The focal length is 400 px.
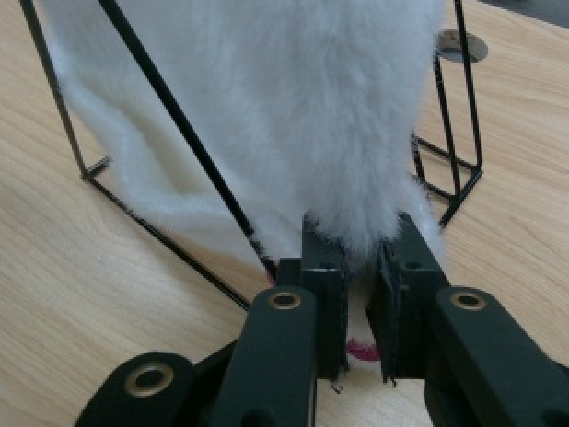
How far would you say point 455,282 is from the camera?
205 millimetres

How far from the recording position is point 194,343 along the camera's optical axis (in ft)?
0.639

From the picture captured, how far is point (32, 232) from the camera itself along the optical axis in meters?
0.235

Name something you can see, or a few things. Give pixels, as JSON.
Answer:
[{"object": "fleece", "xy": [299, 102]}]

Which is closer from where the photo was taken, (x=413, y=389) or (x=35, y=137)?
(x=413, y=389)

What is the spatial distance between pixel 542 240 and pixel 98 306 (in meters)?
0.243

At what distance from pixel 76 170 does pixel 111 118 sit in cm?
10.8

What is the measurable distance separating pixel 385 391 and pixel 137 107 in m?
0.160

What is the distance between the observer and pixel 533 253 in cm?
21.3

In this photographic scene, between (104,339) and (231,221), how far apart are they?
0.365 ft

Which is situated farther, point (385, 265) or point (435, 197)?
point (435, 197)

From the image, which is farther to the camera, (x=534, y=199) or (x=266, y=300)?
(x=534, y=199)

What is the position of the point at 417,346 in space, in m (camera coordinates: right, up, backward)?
(0.026, -0.026, -0.076)

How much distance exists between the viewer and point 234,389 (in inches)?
2.00

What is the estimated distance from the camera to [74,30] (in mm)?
139

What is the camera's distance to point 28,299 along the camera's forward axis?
21.2 cm

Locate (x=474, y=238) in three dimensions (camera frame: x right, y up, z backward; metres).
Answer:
(0.109, -0.014, -0.220)

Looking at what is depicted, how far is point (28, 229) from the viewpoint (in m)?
0.236
